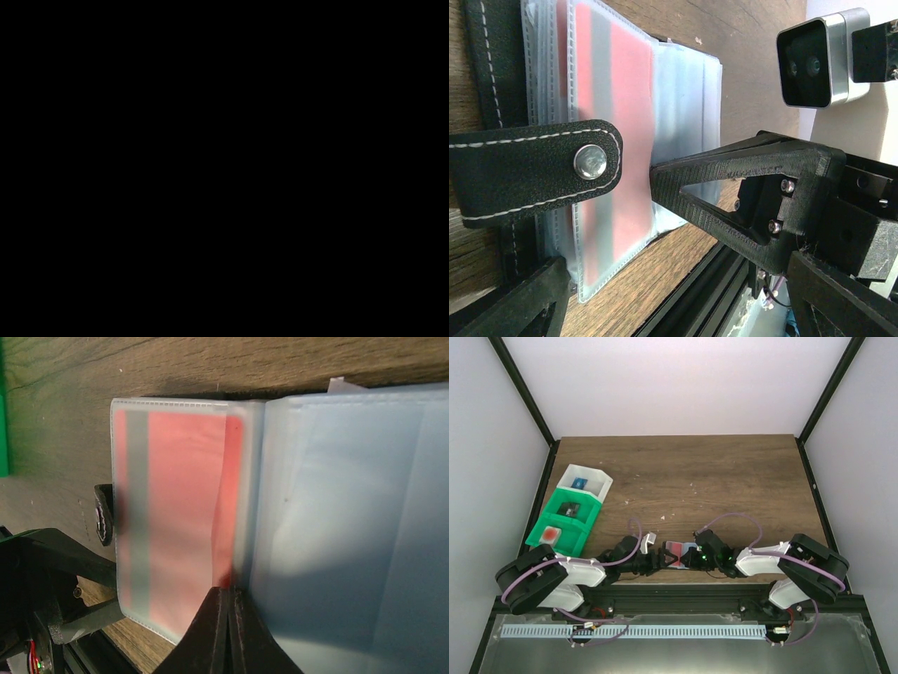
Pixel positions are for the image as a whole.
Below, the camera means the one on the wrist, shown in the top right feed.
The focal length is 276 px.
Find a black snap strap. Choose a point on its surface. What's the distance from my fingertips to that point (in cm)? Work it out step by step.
Where the fingertips would meet: pixel (678, 271), depth ~ 9.5 cm
Black snap strap: pixel (526, 172), depth ~ 6.4 cm
Forward = object depth - fingertip depth = 6.4 - 9.5 = -3.1 cm
Right of the fingertips ~ -3.6 cm
Down from the fingertips ~ -3.4 cm
Distance = sqrt(forward**2 + right**2 + down**2) = sqrt((-3.1)**2 + (-3.6)**2 + (-3.4)**2) = 5.8 cm
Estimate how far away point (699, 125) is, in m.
0.16
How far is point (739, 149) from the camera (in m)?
0.14
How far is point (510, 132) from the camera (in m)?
0.06
